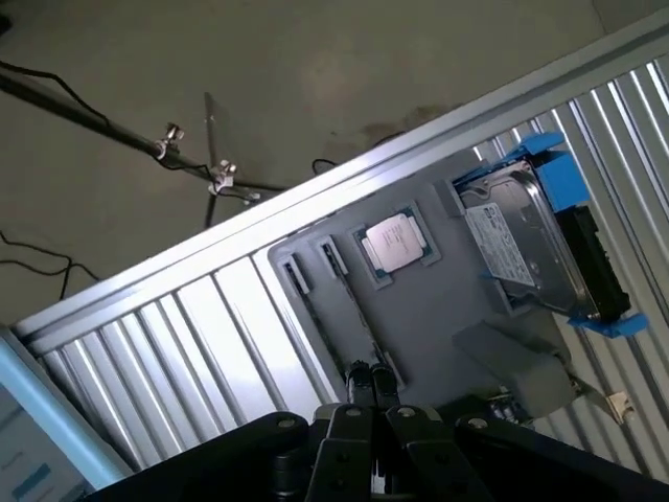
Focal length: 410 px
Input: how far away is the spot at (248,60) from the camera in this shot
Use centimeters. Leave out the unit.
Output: 125.1
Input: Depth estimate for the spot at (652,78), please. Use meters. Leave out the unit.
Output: 0.374
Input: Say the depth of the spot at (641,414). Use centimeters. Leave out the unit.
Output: 38.0
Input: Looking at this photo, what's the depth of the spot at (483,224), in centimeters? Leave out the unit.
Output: 30.8
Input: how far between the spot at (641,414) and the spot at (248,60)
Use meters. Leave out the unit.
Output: 1.272
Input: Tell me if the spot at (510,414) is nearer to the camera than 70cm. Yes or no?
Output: yes
